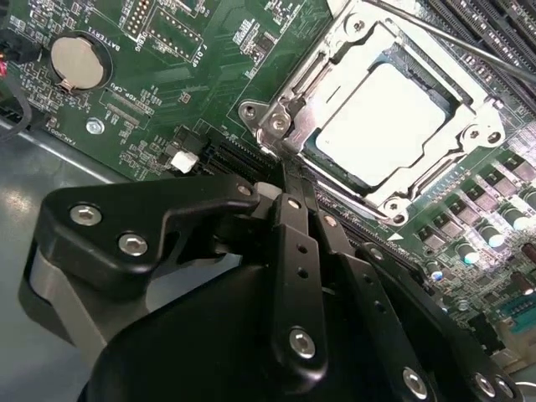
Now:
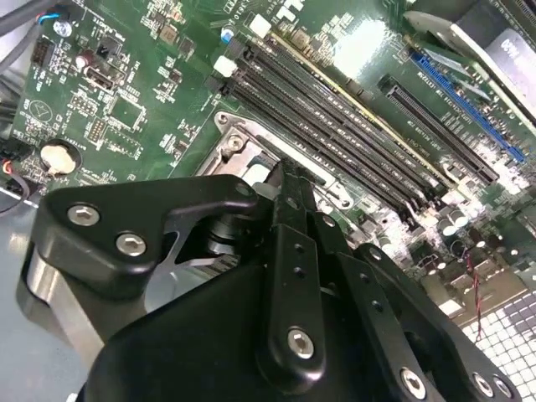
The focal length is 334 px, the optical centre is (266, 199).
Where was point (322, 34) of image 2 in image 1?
out of view
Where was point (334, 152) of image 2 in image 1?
[497, 48]
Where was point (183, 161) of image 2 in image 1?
[265, 68]
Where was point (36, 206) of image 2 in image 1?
[41, 145]
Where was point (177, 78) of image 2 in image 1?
out of view
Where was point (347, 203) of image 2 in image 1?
[497, 138]
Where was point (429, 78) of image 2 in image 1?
out of view
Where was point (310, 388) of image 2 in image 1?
on the gripper
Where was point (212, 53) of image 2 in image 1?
out of view
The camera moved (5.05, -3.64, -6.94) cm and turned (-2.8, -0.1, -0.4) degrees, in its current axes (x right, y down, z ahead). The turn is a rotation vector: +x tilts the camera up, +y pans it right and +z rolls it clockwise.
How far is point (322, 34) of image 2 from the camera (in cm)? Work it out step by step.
Same point in image 1: out of view, so can't triangulate
Depth by eye ≈ 15.9 cm
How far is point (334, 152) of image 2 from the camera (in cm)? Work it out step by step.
Same point in image 1: (497, 48)
Lens distortion: small
With the camera's turn undone = (497, 48) rotated by (2.8, 0.1, 0.4) degrees = (504, 29)
Parallax in x = 504 − 334 = 170 px
Pixels from centre = 504 − 266 = 238 px
Depth = (focal length × move right − pixels from centre × move ahead) ÷ parallax = (334 × 5.05 − 238 × (-6.94)) ÷ 170 = (1686.7 − (-1651.72)) ÷ 170 = 3338.42 ÷ 170 = 19.6 cm
